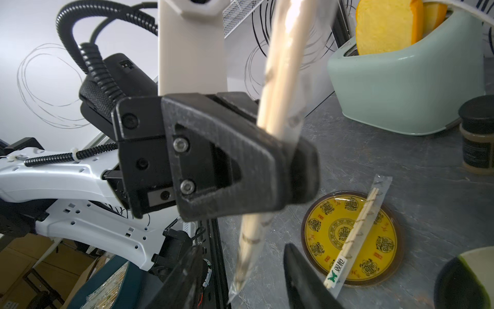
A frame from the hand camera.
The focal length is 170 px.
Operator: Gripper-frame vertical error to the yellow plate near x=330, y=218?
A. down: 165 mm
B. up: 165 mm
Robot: A
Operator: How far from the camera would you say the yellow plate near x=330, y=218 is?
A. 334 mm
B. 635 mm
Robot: A
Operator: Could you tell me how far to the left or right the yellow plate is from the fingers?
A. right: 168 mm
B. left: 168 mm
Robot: A
